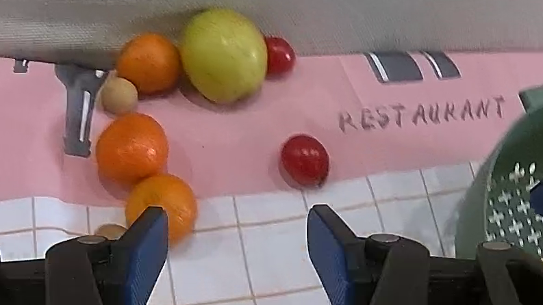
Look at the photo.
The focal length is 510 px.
Operator: Counting pixel columns from the left edge, does the orange at (133, 147) come after the middle column?
Robot: No.
Operator: Setting something down next to the red tomato at (304, 156) but not between the orange at (133, 147) and the red tomato at (304, 156), which side of the red tomato at (304, 156) should it go, left or right?
Robot: Right.
